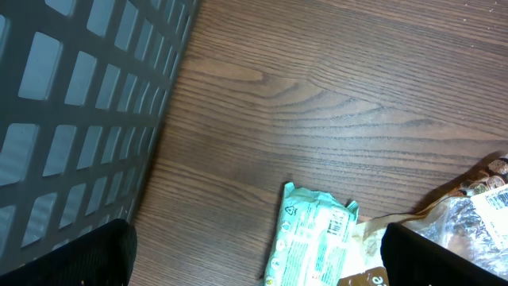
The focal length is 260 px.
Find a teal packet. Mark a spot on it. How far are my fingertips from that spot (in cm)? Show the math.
Where the fingertips would meet: pixel (252, 234), depth: about 9.5 cm
Teal packet: pixel (316, 222), depth: about 25.7 cm
Forward = object depth - fingertip depth = 25.7 - 9.5 = 16.2 cm
Right of the fingertips: about 6.2 cm
Down from the fingertips: about 4.5 cm
Straight-line distance = sqrt(forward^2 + right^2 + down^2) = sqrt(16.2^2 + 6.2^2 + 4.5^2) = 17.9 cm
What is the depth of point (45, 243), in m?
0.153
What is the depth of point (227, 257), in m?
0.289
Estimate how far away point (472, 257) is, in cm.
24.0
